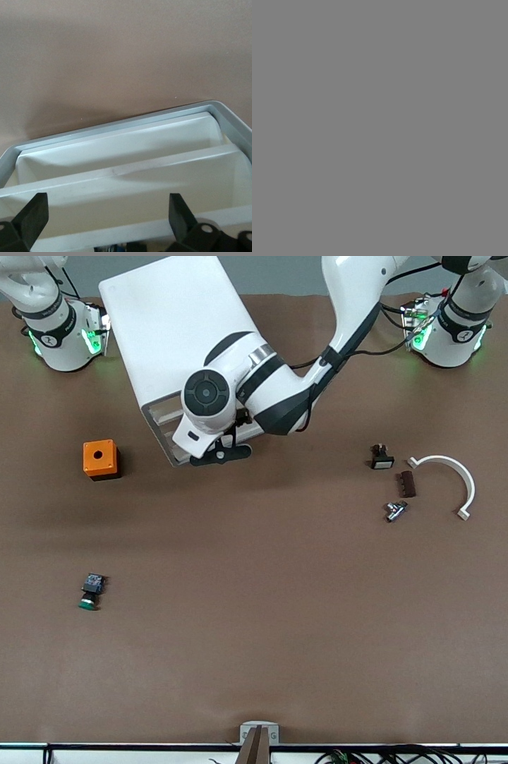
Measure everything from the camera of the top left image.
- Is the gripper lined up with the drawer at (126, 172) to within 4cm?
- Yes.
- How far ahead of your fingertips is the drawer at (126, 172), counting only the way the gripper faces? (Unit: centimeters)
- Approx. 3.3cm.
